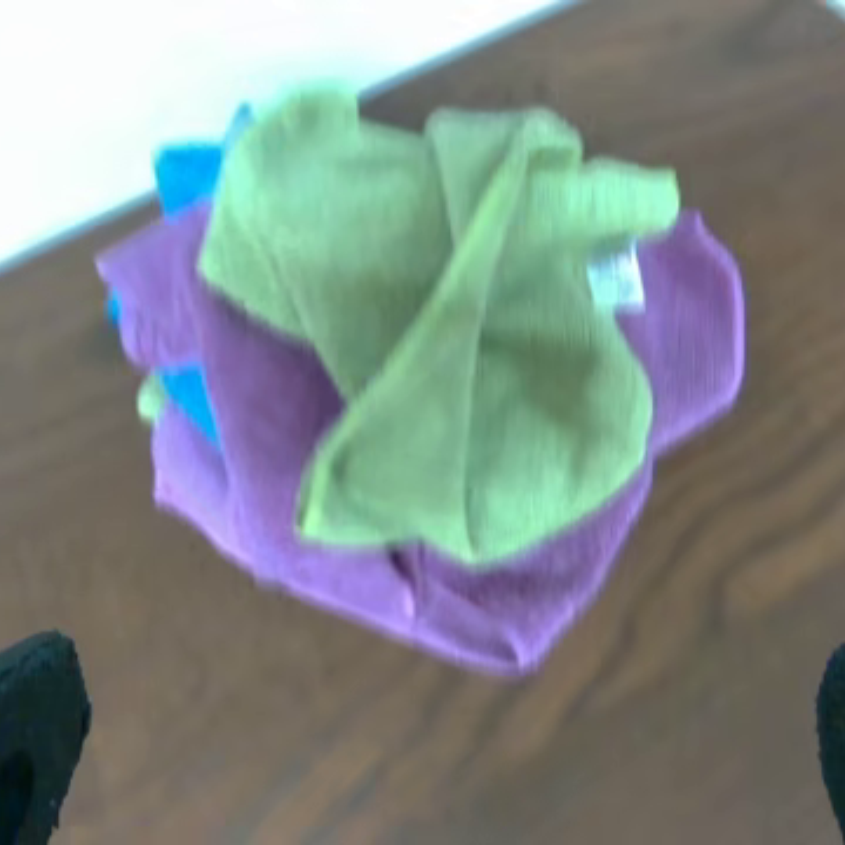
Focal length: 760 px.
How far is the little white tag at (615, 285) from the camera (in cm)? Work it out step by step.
Physical span: about 2.3 cm
Opposite edges: (609, 254), (621, 311)
Span in pixels = sqrt((621 - 609)^2 + (311 - 254)^2) = 58 px
Distance from the camera = focal length * physical span / span in pixels = 760 * 2.3 / 58 = 30.1 cm
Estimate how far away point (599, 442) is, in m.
0.296
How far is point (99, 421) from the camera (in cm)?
36.9
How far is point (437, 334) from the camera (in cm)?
25.1
